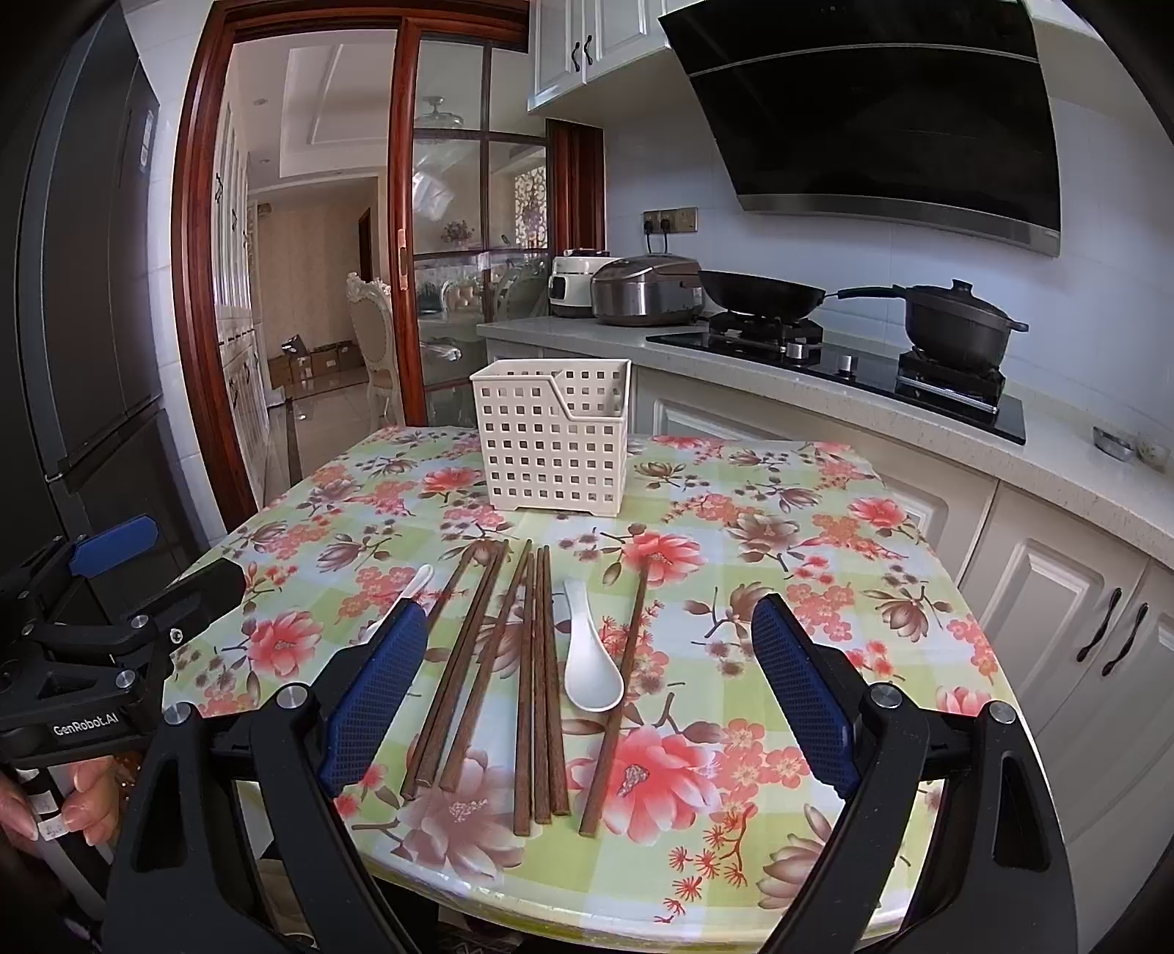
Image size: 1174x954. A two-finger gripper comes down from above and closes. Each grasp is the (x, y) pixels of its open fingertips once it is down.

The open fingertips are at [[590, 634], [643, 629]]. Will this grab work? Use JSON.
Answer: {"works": false, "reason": "finger_hits_object"}

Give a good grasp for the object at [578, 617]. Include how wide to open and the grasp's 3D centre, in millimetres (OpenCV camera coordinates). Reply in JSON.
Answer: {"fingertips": [[555, 647], [616, 644]], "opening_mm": 42, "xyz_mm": [-4, 112, 303]}

